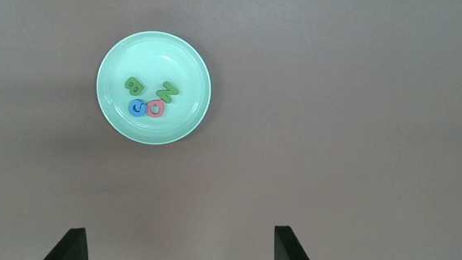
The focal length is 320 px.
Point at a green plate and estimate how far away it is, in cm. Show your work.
Pixel: (153, 82)
Opposite edges: (97, 87), (210, 87)
Size in the image = 210 − 97 = 113 px
Physical size ≈ 19.8 cm
Distance = focal length × physical size ÷ size in the image = 320 × 19.8 ÷ 113 = 56.1 cm
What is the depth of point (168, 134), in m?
0.58
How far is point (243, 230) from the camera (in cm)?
64.4
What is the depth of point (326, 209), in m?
0.64
